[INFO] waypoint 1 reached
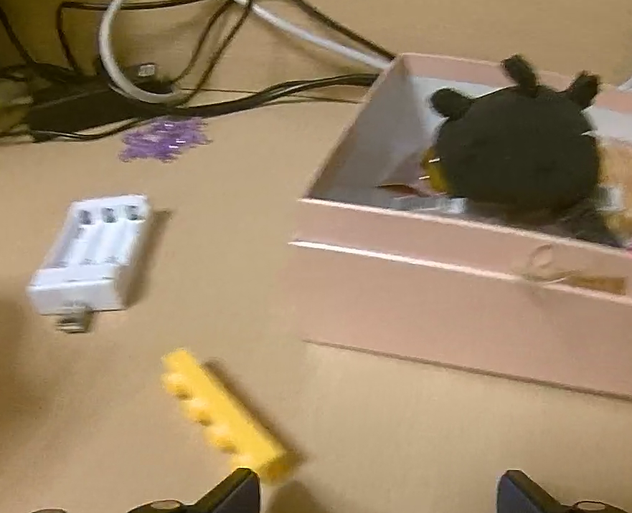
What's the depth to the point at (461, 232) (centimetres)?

16.8

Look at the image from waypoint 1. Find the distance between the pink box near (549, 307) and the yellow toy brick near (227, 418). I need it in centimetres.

11.8

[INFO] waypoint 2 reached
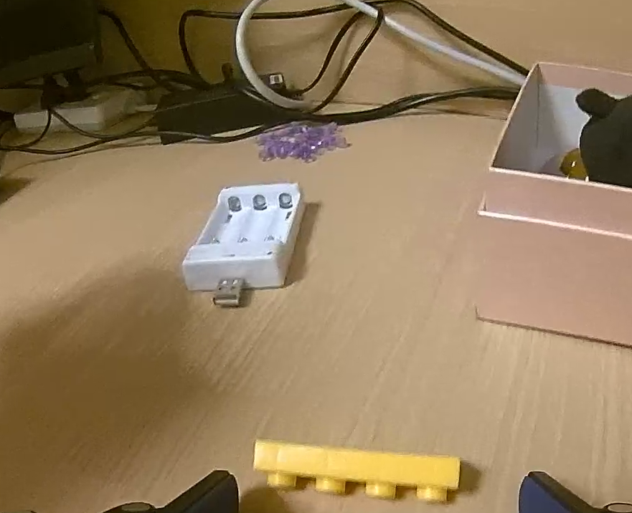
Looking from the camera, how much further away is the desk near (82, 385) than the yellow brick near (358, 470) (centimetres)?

5.7

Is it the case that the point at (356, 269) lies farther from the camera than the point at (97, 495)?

Yes

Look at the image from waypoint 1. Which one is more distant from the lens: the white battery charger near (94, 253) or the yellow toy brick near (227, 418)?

white battery charger

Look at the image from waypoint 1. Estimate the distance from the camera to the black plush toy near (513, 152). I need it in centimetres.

22.9

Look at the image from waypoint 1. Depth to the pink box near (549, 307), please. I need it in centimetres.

17.1

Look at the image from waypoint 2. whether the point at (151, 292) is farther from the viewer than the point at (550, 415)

Yes

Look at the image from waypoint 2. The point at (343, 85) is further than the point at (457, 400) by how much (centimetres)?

27.3

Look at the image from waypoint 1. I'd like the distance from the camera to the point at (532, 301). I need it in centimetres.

17.2

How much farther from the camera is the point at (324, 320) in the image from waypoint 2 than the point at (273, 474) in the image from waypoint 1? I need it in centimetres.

5.1

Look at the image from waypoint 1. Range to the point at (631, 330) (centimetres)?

16.4

